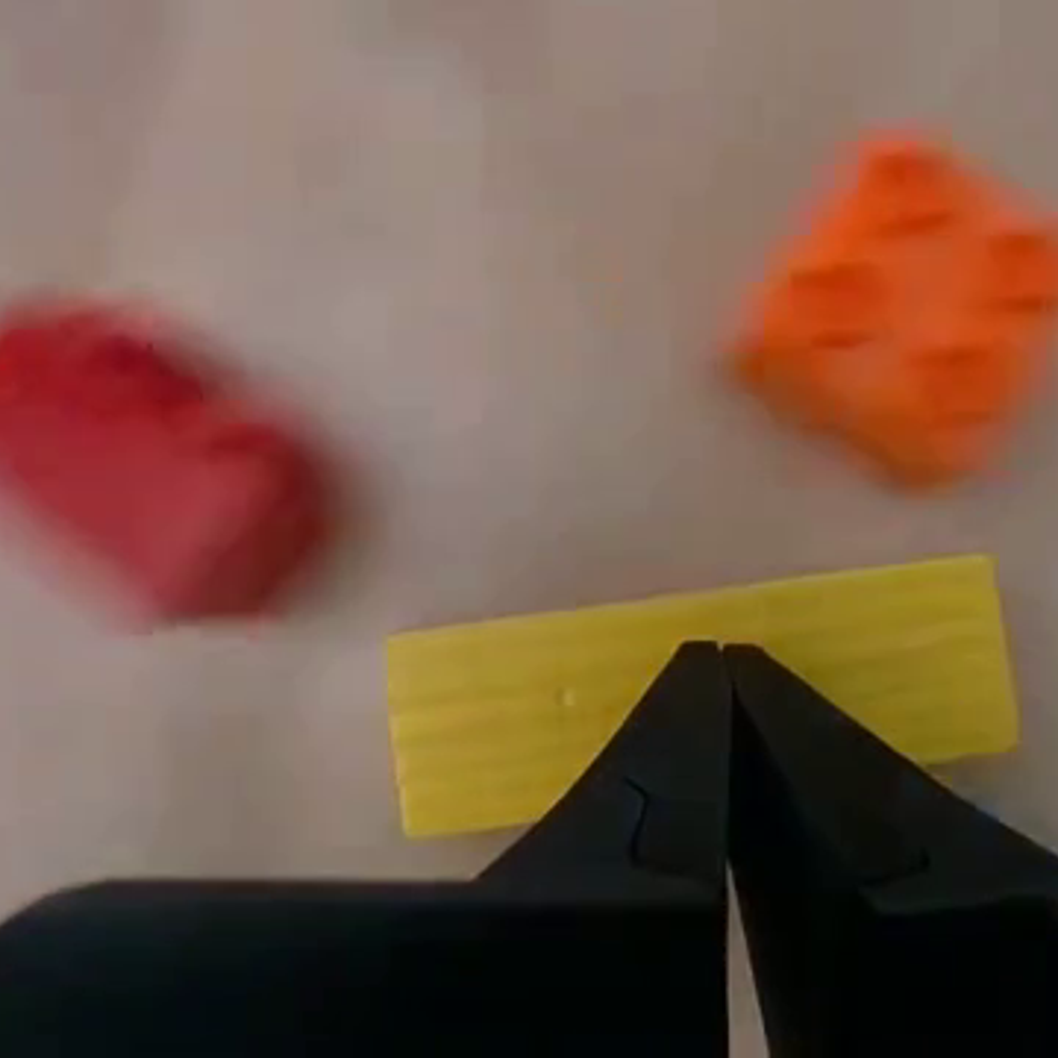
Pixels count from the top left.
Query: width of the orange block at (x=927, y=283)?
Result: About 3.2 centimetres.
